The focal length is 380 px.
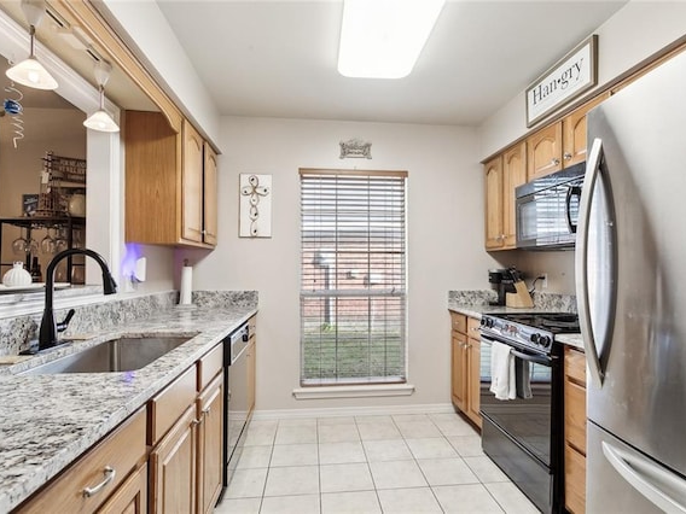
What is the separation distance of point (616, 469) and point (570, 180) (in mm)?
1589

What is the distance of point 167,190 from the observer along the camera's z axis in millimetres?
2318

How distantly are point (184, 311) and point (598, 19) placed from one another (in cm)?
306

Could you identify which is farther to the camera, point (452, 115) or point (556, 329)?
point (452, 115)

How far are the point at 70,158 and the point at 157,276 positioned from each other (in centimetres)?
97

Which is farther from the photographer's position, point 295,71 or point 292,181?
point 292,181

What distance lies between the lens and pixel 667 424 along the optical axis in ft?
3.27

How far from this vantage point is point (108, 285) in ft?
4.75

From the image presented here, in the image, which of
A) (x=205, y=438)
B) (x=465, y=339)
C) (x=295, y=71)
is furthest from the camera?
(x=465, y=339)

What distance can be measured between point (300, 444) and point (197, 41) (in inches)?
104

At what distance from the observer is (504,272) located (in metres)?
3.20

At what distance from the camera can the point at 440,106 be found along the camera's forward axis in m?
2.99

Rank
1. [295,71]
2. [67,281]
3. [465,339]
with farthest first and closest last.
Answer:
[465,339] > [295,71] > [67,281]

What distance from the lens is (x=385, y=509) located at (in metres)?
1.93

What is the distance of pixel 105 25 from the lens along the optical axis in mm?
1468

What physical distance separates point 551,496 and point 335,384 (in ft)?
5.88

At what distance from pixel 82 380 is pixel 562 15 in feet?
8.35

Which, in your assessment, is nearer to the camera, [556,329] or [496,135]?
[556,329]

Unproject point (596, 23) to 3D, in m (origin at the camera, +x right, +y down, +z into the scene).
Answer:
(1.32, -1.22, 1.94)

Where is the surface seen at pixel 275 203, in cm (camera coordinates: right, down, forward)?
(-57, -46, 323)

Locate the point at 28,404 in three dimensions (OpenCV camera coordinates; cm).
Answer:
(-71, 33, 87)

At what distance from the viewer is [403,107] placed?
3.01m

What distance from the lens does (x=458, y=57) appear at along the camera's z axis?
7.48ft
